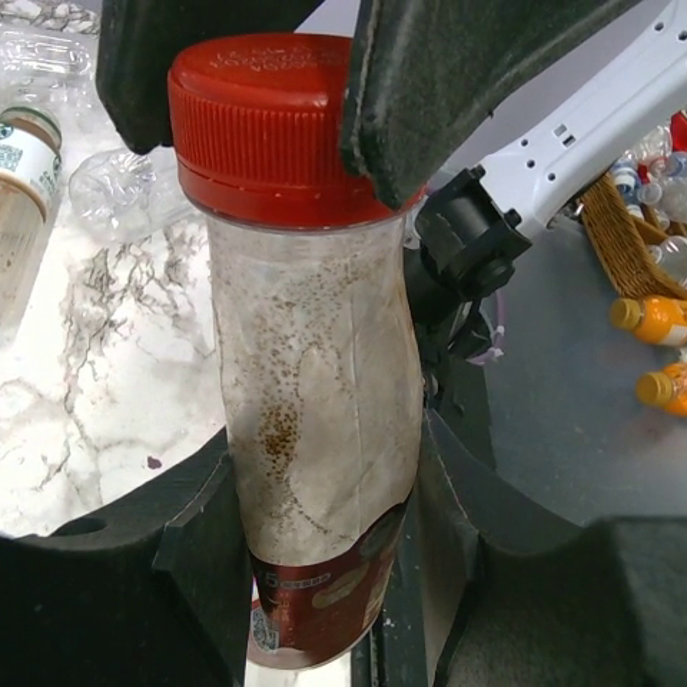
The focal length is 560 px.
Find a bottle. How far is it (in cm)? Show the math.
Pixel: (321, 368)
Opposite edges: (221, 359), (411, 331)
Size in the image = √((411 − 221)² + (359 − 331)²) = 192 px
True size ≈ 3.5 cm
Distance from the camera = focal length × true size ÷ size in the image = 560 × 3.5 ÷ 192 = 10.2 cm
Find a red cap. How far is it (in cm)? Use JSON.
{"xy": [254, 99], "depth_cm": 7.0}
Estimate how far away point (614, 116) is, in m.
0.386
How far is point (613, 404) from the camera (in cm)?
64.6
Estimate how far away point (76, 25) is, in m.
0.533
